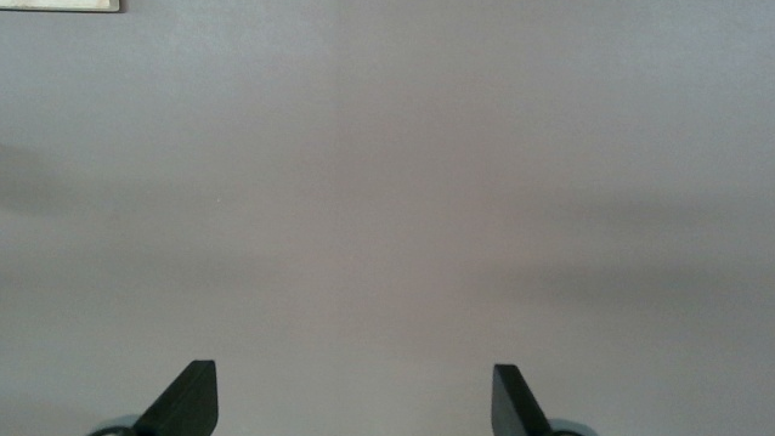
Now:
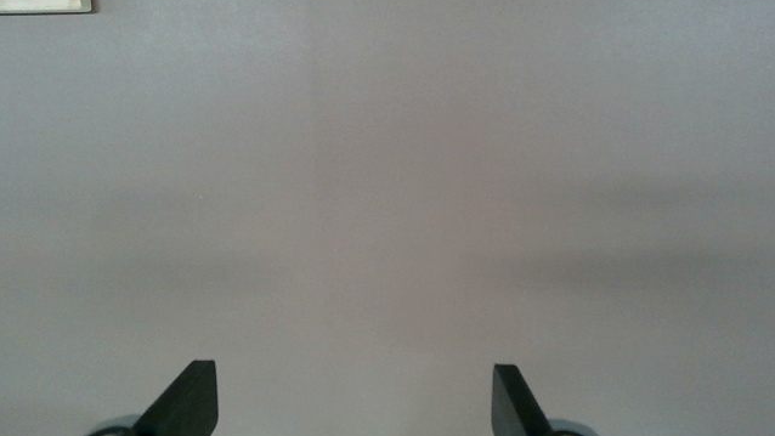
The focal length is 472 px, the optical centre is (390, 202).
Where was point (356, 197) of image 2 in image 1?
[375, 206]
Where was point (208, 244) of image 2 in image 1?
[223, 247]
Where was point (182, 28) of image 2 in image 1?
[209, 31]
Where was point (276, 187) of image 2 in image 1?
[295, 193]
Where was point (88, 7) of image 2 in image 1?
[116, 7]
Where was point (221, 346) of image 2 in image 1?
[228, 349]
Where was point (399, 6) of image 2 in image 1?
[427, 19]
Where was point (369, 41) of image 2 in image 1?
[396, 52]
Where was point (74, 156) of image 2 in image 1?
[93, 153]
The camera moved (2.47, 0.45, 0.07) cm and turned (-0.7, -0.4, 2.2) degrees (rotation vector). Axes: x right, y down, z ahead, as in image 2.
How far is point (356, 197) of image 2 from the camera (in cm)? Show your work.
Match in image 1: (375, 206)
Lens distortion: small
With the camera's turn undone = (375, 206) rotated by (0.7, 0.4, -2.2) degrees = (378, 201)
Disparity in x = 378 - 356 = 22 px
Pixels from centre = 378 - 390 = -12 px
Depth = (focal length × move right - pixels from centre × move ahead) / disparity = (472 × 2.47 - (-12) × 0.07) / 22 = (1165.84 - (-0.84)) / 22 = 1166.68 / 22 = 53.0 cm
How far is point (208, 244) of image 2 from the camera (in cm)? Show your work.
Match in image 1: (223, 247)
Lens distortion: small
With the camera's turn undone = (223, 247) rotated by (0.7, 0.4, -2.2) degrees = (229, 247)
Disparity in x = 229 - 208 = 21 px
Pixels from centre = 229 - 390 = -161 px
Depth = (focal length × move right - pixels from centre × move ahead) / disparity = (472 × 2.47 - (-161) × 0.07) / 21 = (1165.84 - (-11.27)) / 21 = 1177.11 / 21 = 56.1 cm
